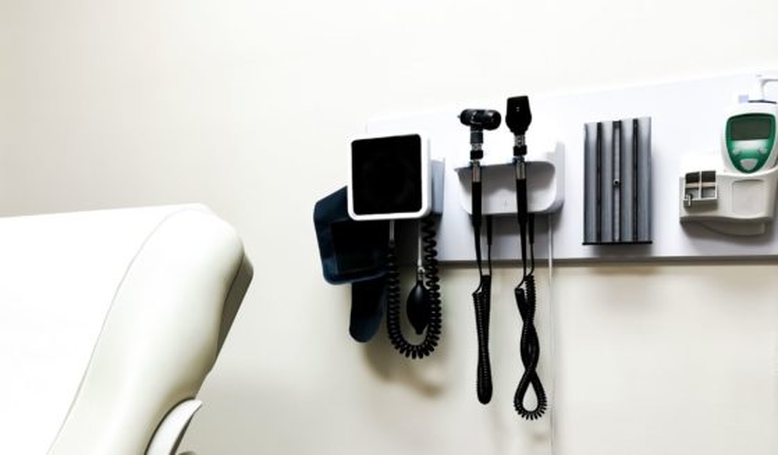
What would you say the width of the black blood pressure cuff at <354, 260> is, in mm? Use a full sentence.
Measured across, the black blood pressure cuff at <354, 260> comes to 130 mm.
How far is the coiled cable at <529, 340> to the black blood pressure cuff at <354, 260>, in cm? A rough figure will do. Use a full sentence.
The direct distance between the coiled cable at <529, 340> and the black blood pressure cuff at <354, 260> works out to 37 cm.
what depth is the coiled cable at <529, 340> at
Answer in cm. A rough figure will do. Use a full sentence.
From the lens, the coiled cable at <529, 340> is about 173 cm away.
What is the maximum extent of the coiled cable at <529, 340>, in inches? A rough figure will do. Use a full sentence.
In real life, the coiled cable at <529, 340> is about 14 in long.
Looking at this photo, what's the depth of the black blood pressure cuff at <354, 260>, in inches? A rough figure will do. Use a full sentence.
The camera is separated from the black blood pressure cuff at <354, 260> by 73 in.
